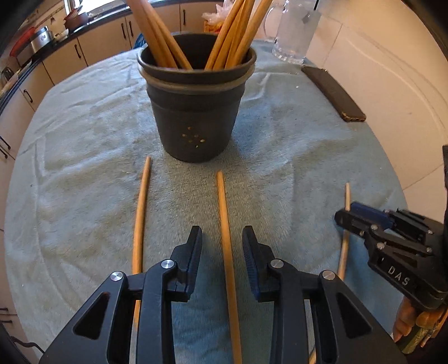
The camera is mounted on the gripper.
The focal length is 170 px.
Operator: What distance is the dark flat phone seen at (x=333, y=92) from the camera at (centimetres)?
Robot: Depth: 24.8 cm.
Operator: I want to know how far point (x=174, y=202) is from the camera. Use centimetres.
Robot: 14.9 cm or so.
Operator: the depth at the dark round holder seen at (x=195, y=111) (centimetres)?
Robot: Somewhere near 10.4 cm.
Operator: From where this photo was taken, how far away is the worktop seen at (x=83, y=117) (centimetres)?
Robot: It's 18.1 cm away.
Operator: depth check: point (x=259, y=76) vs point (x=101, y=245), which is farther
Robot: Point (x=259, y=76), by depth.
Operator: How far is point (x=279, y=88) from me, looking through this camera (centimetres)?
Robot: I'd estimate 23.3 cm.
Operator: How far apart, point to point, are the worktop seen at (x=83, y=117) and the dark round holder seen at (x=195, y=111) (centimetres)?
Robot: Roughly 21.5 cm in a straight line.
